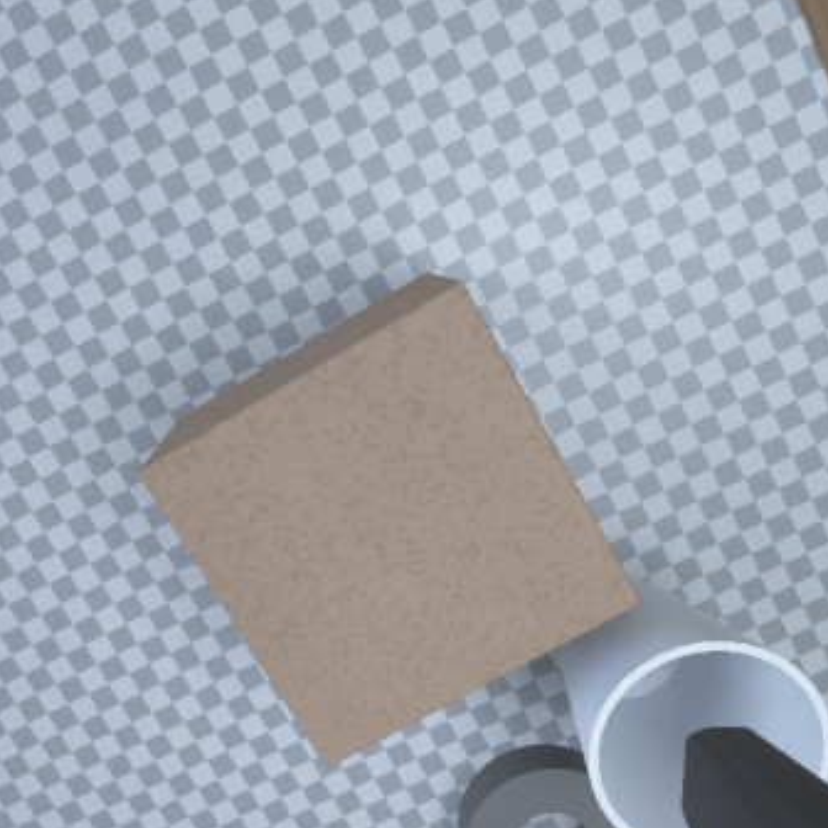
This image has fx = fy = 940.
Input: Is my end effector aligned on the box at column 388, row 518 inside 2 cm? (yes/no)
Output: No
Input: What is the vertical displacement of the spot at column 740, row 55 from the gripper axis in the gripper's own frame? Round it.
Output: Up 13 cm
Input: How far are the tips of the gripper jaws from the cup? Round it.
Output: 31 cm
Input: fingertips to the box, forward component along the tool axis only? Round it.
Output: 17 cm
